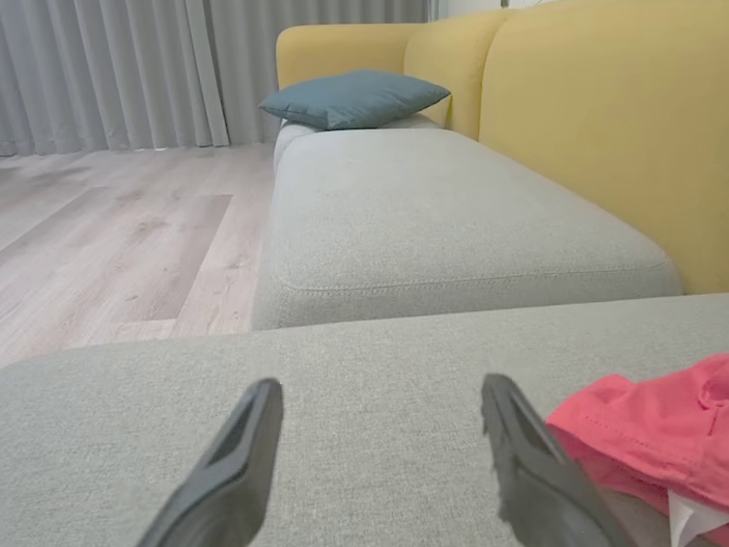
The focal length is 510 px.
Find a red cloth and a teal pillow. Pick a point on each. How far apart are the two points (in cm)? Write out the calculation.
Red cloth: at (708, 433), depth ≈ 22.4 cm
Teal pillow: at (363, 99), depth ≈ 158.3 cm
Offset in the image plane ≈ 84.5 cm
Depth offset = 158.3 - 22.4 = 135.9 cm
Total distance = √(offset in the image plane² + depth offset²) = √(84.5² + 135.9²) = 160.0 cm
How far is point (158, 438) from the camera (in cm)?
31.0
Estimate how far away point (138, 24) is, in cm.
308.3
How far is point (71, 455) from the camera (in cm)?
30.1
